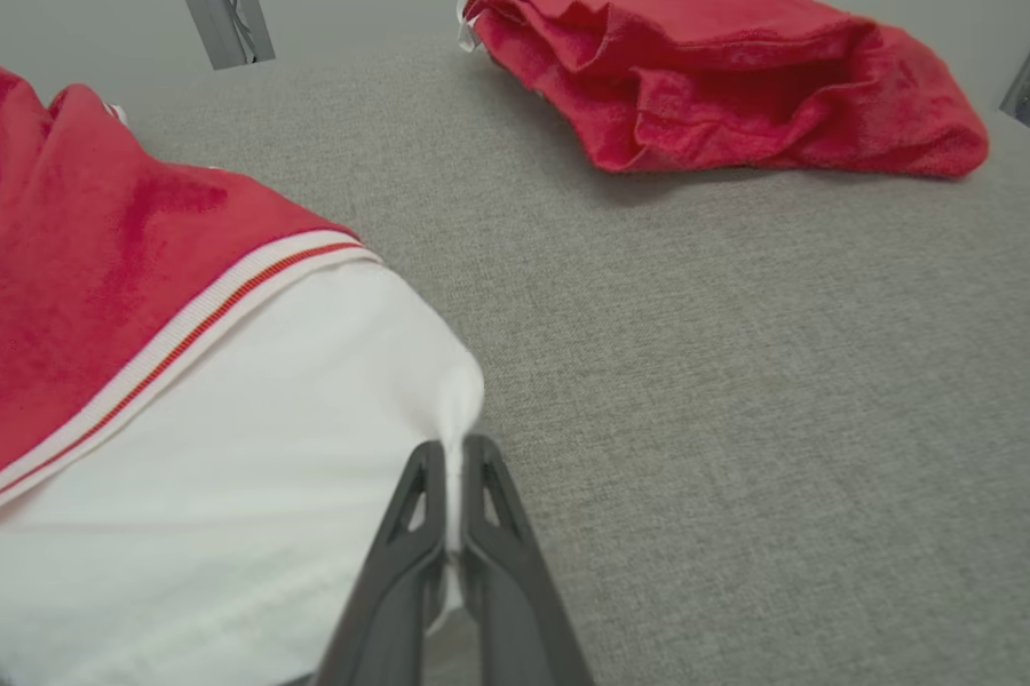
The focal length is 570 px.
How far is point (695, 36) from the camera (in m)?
0.172
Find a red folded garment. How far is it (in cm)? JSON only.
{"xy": [721, 74], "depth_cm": 18.2}
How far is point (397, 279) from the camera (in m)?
0.149
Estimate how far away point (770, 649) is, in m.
0.108
